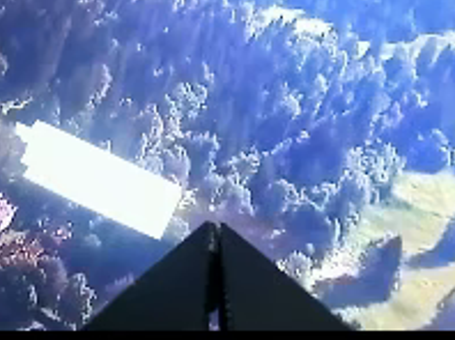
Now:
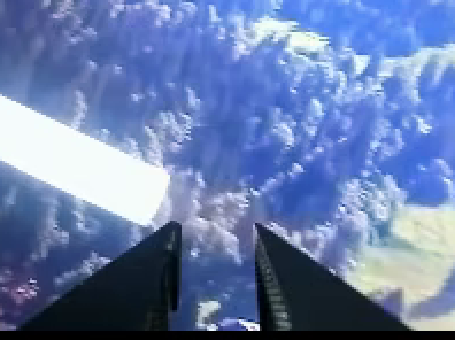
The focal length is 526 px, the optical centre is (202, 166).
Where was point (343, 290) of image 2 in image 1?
on the gripper
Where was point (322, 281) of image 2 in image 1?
on the gripper
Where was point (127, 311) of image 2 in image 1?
on the gripper
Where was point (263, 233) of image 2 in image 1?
on the gripper
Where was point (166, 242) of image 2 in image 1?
on the gripper
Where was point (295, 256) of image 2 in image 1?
on the gripper
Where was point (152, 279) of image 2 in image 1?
on the gripper
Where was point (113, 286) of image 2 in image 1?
on the gripper
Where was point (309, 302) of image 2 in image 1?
on the gripper
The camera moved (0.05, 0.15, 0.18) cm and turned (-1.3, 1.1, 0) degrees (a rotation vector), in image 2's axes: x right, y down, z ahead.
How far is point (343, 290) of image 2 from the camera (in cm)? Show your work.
Match in image 1: it moves with the camera, so can't triangulate
Estimated depth ≈ 11.6 cm
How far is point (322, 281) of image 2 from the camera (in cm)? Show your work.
Match in image 1: it moves with the camera, so can't triangulate
Estimated depth ≈ 12.0 cm
